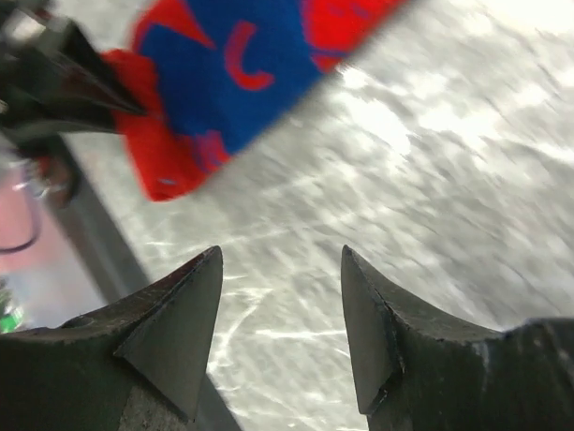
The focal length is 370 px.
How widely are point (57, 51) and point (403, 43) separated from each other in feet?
0.60

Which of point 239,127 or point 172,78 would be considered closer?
point 239,127

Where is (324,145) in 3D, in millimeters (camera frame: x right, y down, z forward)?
(23, -42, 220)

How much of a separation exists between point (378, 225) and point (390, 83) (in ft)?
0.25

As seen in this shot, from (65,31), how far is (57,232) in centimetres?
36.7

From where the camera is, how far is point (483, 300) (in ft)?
0.61

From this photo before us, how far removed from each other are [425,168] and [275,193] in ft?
0.34

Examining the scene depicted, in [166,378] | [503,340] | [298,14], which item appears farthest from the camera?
[298,14]

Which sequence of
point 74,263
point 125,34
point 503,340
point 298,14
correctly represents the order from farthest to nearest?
point 74,263, point 125,34, point 298,14, point 503,340

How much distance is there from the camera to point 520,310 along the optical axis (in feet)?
0.58

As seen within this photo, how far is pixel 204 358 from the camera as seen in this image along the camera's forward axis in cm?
12.1

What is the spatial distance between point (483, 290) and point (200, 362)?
0.14m

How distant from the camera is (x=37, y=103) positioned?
7.81 inches

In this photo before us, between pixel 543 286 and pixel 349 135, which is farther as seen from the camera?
pixel 349 135

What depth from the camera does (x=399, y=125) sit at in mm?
190

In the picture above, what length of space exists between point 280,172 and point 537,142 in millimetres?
145

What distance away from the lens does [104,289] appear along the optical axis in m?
0.46

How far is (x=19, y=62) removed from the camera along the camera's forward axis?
17.7 cm

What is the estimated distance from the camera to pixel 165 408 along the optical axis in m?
0.09

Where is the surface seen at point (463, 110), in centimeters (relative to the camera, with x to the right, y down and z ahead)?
(8.3, -4.9, 16.9)

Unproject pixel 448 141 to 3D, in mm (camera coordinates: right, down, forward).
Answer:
(79, -36, 177)

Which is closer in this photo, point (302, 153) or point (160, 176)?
point (302, 153)

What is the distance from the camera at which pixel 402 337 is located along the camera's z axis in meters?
0.07
